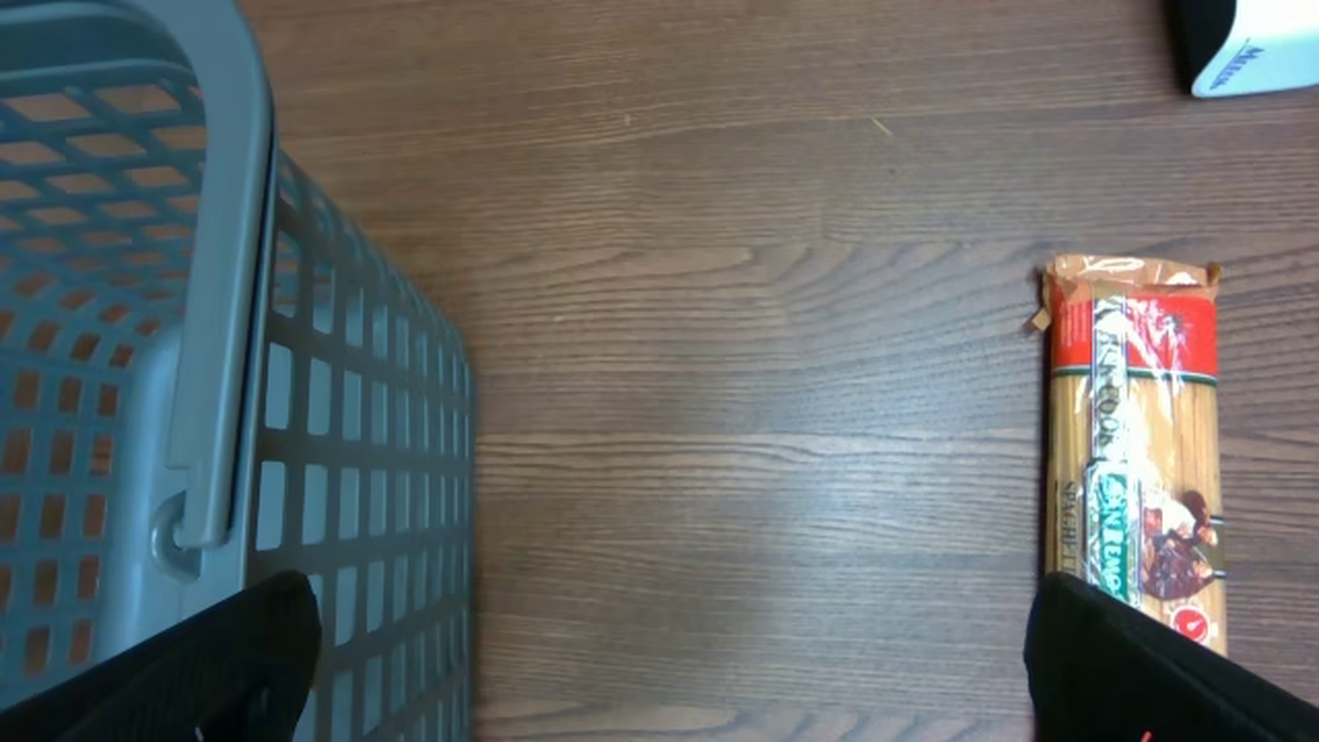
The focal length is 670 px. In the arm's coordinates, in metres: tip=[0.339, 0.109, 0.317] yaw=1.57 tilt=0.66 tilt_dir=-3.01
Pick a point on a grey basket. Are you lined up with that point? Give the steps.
Grey basket: pixel (235, 380)
Where the gripper would land if lowered straight down: (717, 534)
Error right in the picture: about -0.106 m
Error up in the picture: about 0.043 m
Picture right, in the arm's axes = (cos(yaw), sin(yaw)) = (cos(1.57), sin(1.57)) = (0.001, 1.000)
Picture up, in the arm's axes = (-sin(yaw), cos(yaw)) = (-1.000, 0.001)
Move = error right * picture right + error up * picture up = -0.106 * (0.001, 1.000) + 0.043 * (-1.000, 0.001) = (-0.043, -0.106) m
New position = tip + move = (0.339, 0.109) + (-0.043, -0.106) = (0.296, 0.003) m
Distance to move = sqrt((-0.043)^2 + (-0.106)^2) = 0.114 m
Lined up (within 0.02 m)? 0.114 >= 0.02, so no
